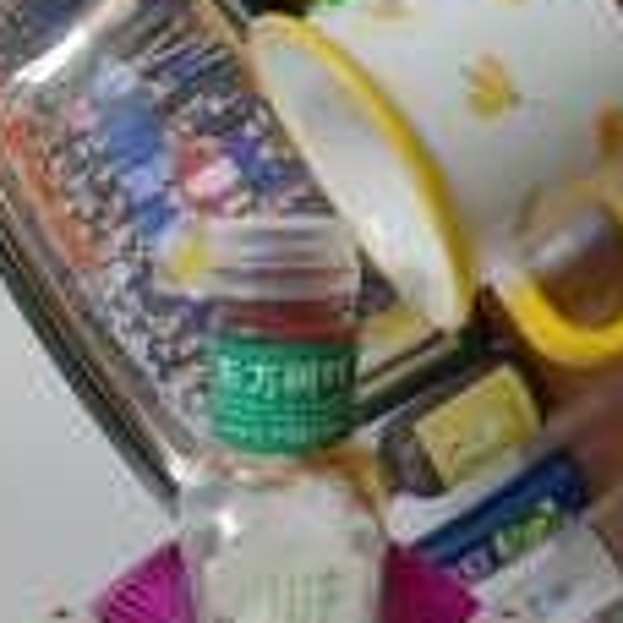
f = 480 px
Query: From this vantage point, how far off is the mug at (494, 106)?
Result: around 3.3 inches
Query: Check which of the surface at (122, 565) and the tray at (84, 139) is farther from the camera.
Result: the surface at (122, 565)
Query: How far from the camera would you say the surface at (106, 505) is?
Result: around 19.1 inches
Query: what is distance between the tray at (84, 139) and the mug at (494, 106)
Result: around 15.1 inches
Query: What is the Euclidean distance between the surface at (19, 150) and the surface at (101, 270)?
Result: around 6.0 inches
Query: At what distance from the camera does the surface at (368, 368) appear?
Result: around 15.5 inches
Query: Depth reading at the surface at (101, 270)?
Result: around 15.6 inches
